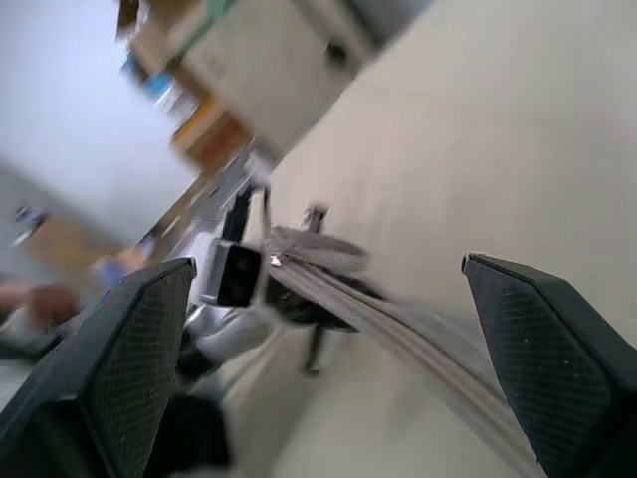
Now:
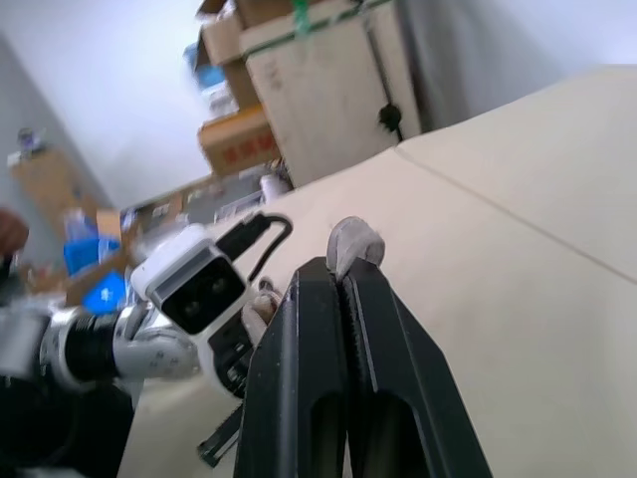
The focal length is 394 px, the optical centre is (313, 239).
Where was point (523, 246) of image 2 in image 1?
[481, 137]
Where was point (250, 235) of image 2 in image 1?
moved
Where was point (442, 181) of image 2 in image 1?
[399, 103]
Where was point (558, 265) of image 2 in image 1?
[513, 142]
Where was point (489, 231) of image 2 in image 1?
[450, 134]
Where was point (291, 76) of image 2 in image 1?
[229, 56]
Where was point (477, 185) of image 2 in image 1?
[430, 94]
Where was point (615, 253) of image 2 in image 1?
[556, 112]
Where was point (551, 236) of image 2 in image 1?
[502, 118]
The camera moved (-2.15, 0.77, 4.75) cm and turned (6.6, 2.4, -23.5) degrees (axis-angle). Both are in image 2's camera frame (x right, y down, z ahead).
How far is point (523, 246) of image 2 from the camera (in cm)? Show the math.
Same point in image 1: (481, 137)
Lens distortion: small
With the camera's turn undone = (481, 137) rotated by (-6.6, -2.4, 23.5) degrees = (477, 254)
Shift in x = 477 - 523 = -46 px
Pixels from centre = 477 - 313 = 164 px
Depth = (focal length * move right - pixels from centre * move ahead) / shift = (394 * (-2.15) - 164 * 4.75) / (-46) = (-847.1 - 779) / (-46) = -1626.1 / (-46) = 35.4 cm
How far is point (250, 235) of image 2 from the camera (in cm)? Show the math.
Same point in image 1: it moved, so can't triangulate
Depth by eye: about 24.8 cm
